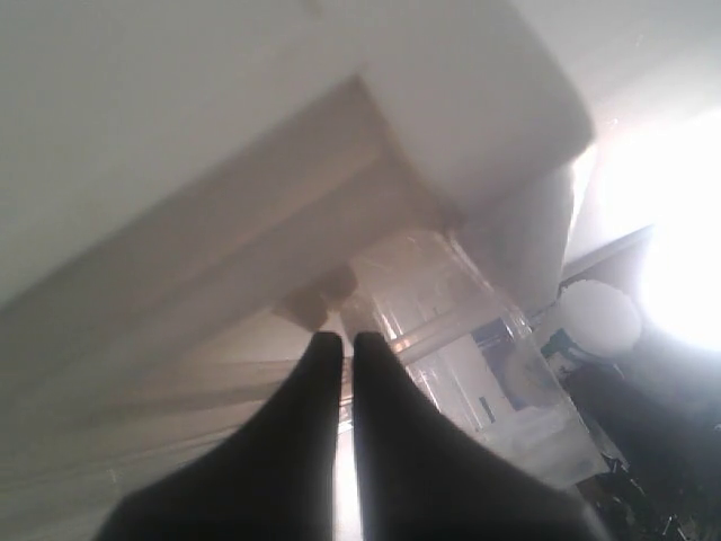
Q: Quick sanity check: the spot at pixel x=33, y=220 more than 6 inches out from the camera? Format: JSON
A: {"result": false}
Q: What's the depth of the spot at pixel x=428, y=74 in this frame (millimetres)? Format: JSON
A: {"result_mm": 64}
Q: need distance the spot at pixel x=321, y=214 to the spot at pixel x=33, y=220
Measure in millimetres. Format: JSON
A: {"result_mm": 42}
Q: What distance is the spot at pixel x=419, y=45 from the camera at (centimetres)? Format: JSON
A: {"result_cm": 6.5}
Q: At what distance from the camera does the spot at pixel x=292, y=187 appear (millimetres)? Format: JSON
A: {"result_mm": 73}
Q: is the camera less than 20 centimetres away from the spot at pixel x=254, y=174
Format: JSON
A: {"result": true}
